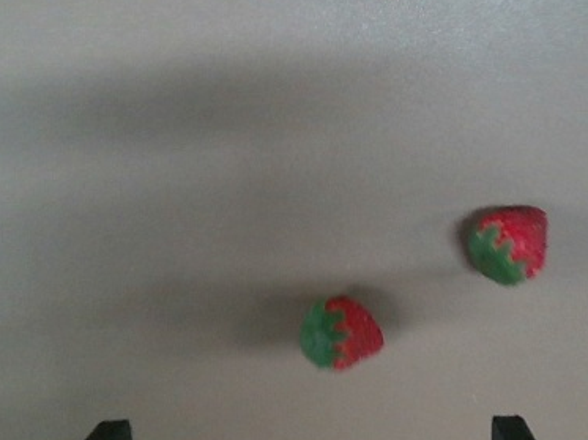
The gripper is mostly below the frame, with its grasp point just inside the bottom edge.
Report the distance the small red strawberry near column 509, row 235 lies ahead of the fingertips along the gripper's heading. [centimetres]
8.4 cm
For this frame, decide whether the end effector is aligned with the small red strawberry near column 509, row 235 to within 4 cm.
no
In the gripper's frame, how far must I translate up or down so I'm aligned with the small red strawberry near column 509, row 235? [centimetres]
3.9 cm up
